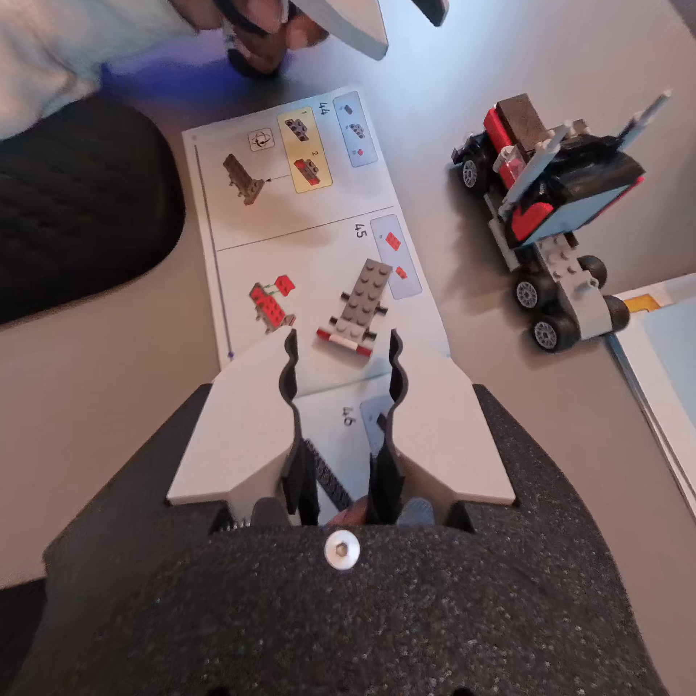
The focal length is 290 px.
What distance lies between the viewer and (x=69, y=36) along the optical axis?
167 mm

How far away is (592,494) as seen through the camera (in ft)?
0.489

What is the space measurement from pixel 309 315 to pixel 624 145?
6.52 inches

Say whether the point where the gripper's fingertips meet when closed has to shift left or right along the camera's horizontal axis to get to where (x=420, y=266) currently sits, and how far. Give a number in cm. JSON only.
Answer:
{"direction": "right", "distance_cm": 4.6}

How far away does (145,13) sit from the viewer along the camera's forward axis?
166mm

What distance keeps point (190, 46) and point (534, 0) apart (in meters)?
0.255

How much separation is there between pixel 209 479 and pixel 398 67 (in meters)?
0.275

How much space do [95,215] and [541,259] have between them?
0.253 m

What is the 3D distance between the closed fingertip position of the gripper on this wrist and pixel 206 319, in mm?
90

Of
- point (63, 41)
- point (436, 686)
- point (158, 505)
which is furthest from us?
point (63, 41)

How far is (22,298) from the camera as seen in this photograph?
169 mm

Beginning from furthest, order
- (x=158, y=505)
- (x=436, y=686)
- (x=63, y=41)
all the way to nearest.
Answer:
(x=63, y=41), (x=158, y=505), (x=436, y=686)

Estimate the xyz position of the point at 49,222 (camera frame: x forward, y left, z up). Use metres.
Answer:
(0.170, 0.174, 0.073)

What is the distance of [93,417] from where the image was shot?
167mm

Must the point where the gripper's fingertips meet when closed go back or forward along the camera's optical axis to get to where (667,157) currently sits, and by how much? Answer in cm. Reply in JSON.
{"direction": "forward", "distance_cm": 3.9}

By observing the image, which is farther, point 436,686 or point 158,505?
point 158,505

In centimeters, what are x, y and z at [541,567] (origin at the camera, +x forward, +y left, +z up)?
(5.2, -3.4, -3.9)

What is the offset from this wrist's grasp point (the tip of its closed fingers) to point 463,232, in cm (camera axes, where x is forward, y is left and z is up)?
(3.6, -7.3, 6.3)

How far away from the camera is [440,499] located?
0.212 ft

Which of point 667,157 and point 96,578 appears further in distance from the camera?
point 667,157

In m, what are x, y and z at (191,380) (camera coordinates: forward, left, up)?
(0.169, 0.090, -0.019)

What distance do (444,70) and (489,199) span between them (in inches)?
4.49

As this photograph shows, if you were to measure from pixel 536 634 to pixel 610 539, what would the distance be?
0.511 feet

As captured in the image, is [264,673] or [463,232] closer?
[264,673]

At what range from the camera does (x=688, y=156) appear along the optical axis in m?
0.183

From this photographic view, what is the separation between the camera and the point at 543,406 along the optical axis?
0.520ft

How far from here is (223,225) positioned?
7.38 inches
